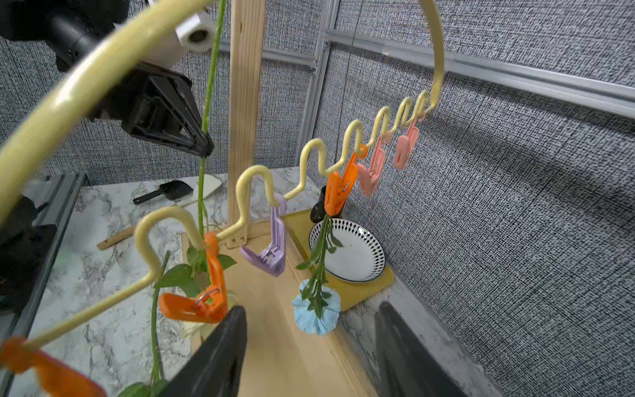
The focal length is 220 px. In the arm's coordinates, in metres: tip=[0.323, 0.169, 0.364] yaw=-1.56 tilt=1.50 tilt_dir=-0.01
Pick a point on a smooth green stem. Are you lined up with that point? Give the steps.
Smooth green stem: at (157, 367)
Where the gripper would land if lowered vertically: below the picture
Error right in the picture ≈ -0.168 m
Error up in the picture ≈ 0.112 m
Picture right, in the arm's axes = (cos(yaw), sin(yaw)) = (cos(-1.56), sin(-1.56)) = (0.011, -1.000)
Picture up, in the arm's axes = (-sin(yaw), cos(yaw)) = (1.000, 0.011)
Move = error right * picture right + error up * picture up = -0.168 * (0.011, -1.000) + 0.112 * (1.000, 0.011) = (0.110, 0.169) m
Goal = tip + move = (0.323, 0.169) + (0.110, 0.169) = (0.433, 0.338) m
Distance to move = sqrt(0.110^2 + 0.169^2) = 0.202 m
Lined up (within 0.02 m)? 0.202 >= 0.02, so no
